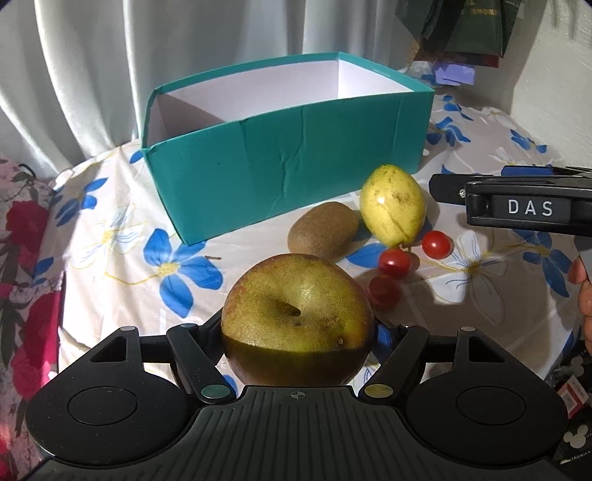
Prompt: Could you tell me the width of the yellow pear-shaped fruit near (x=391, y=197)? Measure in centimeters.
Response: 6.2 centimeters or so.

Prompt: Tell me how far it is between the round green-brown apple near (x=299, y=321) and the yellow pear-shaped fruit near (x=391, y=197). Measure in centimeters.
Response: It comes to 14.6 centimeters.

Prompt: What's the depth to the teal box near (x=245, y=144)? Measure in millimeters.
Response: I'd say 199 millimeters.

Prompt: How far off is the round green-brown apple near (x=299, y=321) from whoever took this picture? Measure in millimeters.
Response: The depth is 103 millimeters.

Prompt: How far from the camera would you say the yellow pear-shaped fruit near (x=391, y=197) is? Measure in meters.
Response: Approximately 0.209 meters.

